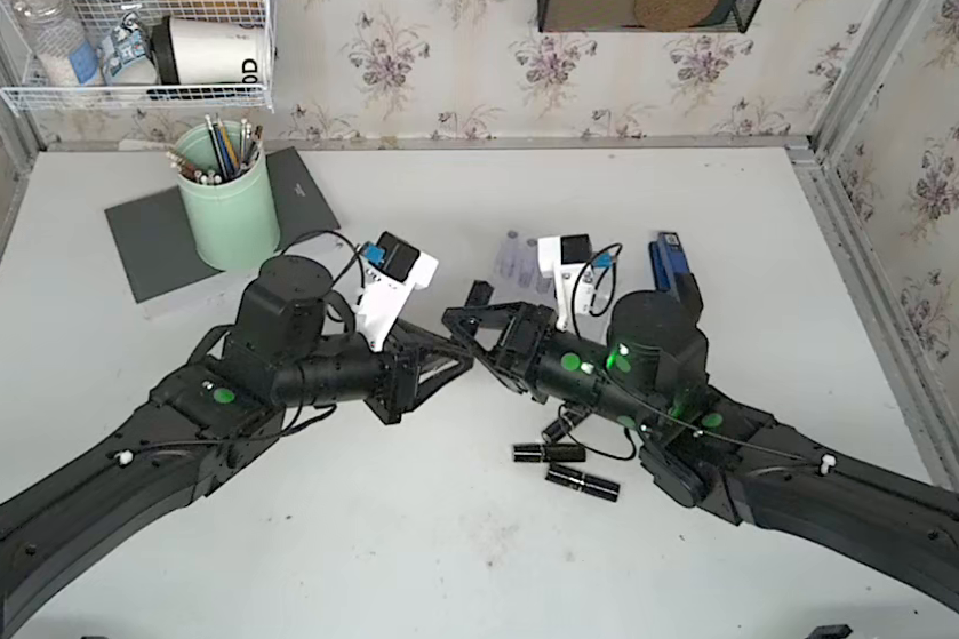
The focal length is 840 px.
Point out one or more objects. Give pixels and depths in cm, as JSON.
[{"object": "white wire basket", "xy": [128, 7], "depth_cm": 95.5}, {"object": "white black cylinder", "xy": [184, 52], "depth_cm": 95.6}, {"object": "green pen cup", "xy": [226, 181], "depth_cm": 91.8}, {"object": "blue black stapler", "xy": [666, 255], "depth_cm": 106.9}, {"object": "clear plastic bottle", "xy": [50, 39], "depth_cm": 92.8}]
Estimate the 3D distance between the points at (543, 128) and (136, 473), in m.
0.88
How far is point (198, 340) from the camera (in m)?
0.64
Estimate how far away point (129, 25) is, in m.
0.95
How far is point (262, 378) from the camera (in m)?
0.62
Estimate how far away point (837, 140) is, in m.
1.24
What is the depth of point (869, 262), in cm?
115.8
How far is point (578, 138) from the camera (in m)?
1.27
